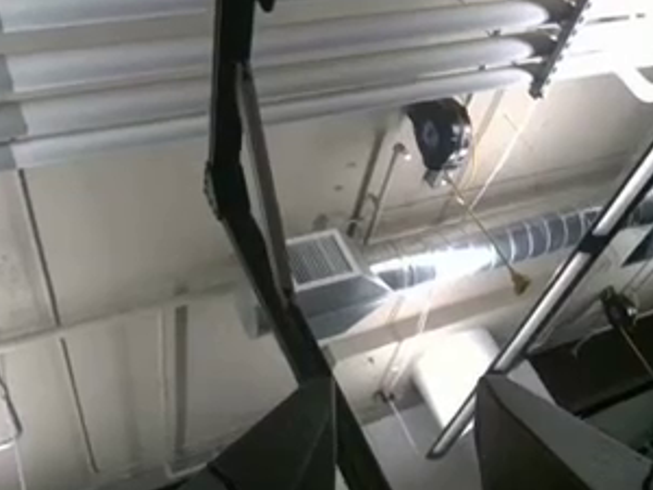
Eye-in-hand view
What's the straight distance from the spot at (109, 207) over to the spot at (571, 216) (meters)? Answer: 2.36 metres
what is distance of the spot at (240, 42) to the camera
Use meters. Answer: 0.86 metres
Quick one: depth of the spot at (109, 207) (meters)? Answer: 2.90 metres
